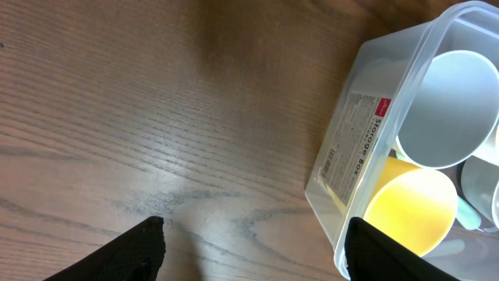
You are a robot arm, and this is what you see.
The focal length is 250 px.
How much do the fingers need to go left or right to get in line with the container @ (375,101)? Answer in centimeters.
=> 8.7 cm to the right.
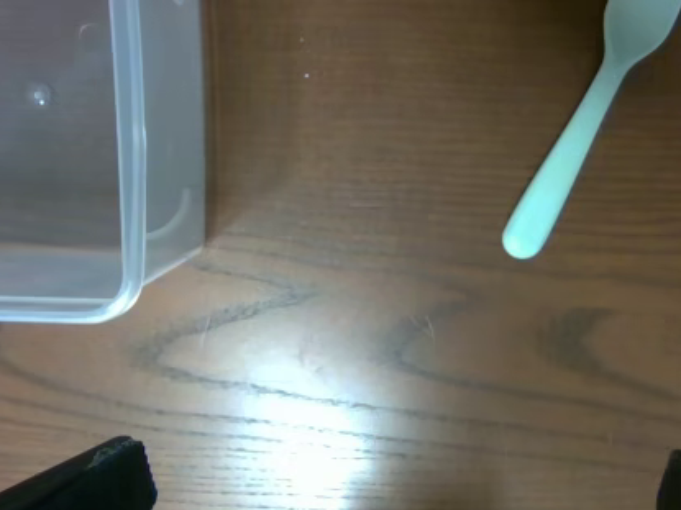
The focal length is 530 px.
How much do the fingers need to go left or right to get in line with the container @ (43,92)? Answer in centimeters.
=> 18.4 cm to the left.
